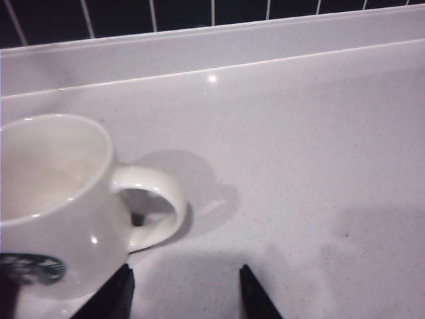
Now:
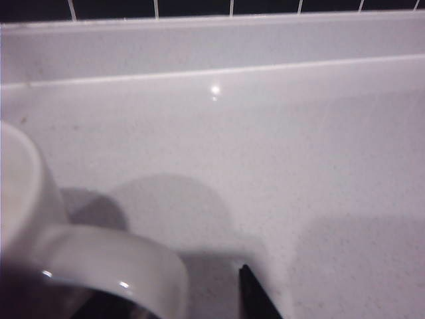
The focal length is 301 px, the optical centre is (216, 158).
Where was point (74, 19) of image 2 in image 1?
[92, 37]
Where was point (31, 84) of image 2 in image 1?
[61, 89]
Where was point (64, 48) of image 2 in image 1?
[85, 60]
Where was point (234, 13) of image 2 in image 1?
[216, 23]
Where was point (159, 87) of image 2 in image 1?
[160, 86]
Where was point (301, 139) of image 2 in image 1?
[268, 120]
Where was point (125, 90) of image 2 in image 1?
[134, 90]
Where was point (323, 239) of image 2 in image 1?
[276, 184]
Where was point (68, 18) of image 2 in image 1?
[87, 37]
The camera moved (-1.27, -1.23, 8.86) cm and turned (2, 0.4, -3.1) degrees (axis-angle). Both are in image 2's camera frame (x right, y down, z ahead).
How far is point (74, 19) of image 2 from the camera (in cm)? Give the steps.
In image 1: (92, 37)
Lens distortion: small
Without the rotation = (92, 37) rotated by (-2, -0.4, 3.1) degrees = (98, 42)
Disparity in x = 98 - 74 = 24 px
Pixels from centre = 98 - 216 = -118 px
Depth = (focal length * move right - pixels from centre * move ahead) / disparity = (301 * (-1.27) - (-118) * 8.86) / 24 = (-382.27 - (-1045.48)) / 24 = 663.21 / 24 = 27.6 cm
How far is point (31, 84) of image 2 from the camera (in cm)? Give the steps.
In image 1: (61, 89)
Lens distortion: small
Without the rotation = (61, 89) rotated by (-2, -0.4, 3.1) degrees = (63, 91)
Disparity in x = 63 - 31 = 32 px
Pixels from centre = 63 - 216 = -153 px
Depth = (focal length * move right - pixels from centre * move ahead) / disparity = (301 * (-1.27) - (-153) * 8.86) / 32 = (-382.27 - (-1355.58)) / 32 = 973.31 / 32 = 30.4 cm
